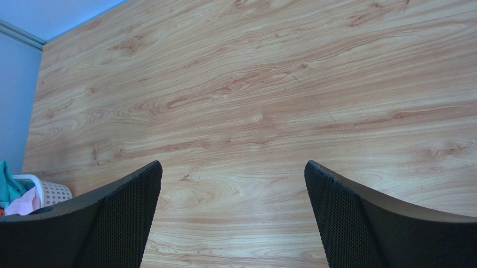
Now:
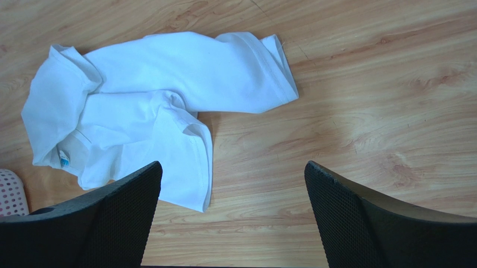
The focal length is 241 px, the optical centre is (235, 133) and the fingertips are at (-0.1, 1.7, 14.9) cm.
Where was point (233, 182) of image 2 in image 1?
[262, 221]
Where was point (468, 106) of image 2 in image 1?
[474, 176]
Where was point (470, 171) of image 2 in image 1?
out of view
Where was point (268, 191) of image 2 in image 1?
[292, 233]
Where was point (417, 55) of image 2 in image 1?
[427, 129]
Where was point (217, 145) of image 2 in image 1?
[251, 186]
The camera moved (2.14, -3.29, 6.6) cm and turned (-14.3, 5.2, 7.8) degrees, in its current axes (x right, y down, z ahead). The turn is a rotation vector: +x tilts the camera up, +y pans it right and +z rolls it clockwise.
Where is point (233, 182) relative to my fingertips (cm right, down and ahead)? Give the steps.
In image 1: (262, 221)
Lens distortion: small
Without the rotation = (262, 221) rotated by (14.3, -5.2, -7.8) degrees = (246, 154)
Shift in y = 154 - 182 = -28 px
Pixels from centre = 154 - 133 = 21 px
Depth = (focal length * move down - pixels from centre * move ahead) / shift = (241 * (-3.29) - 21 * 6.6) / (-28) = (-792.89 - 138.6) / (-28) = -931.49 / (-28) = 33.3 cm
Right of the camera ≈ -0.2 cm
Down from the camera ≈ 6.9 cm
From the fingertips = (right, down, depth) - fingertips = (-0.2, 6.9, 33.3) - (-0.1, 1.7, 14.9) = (-0.1, 5.2, 18.4) cm
Would the fingertips close on that exact spot? no
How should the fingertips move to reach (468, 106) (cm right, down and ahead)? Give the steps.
In image 1: (474, 176)
Lens distortion: small
Without the rotation = (474, 176) rotated by (14.3, -5.2, -7.8) degrees = (434, 86)
Shift in x = 434 - 468 = -34 px
Pixels from centre = 434 - 235 = 199 px
Depth = (focal length * move right - pixels from centre * move ahead) / shift = (241 * 2.14 - 199 * 6.6) / (-34) = (515.74 - 1313.4) / (-34) = -797.66 / (-34) = 23.5 cm
Right of the camera ≈ 23.0 cm
Down from the camera ≈ -2.7 cm
From the fingertips = (right, down, depth) - fingertips = (23.0, -2.7, 23.5) - (-0.1, 1.7, 14.9) = (23.1, -4.4, 8.6) cm
Would the fingertips close on that exact spot? no
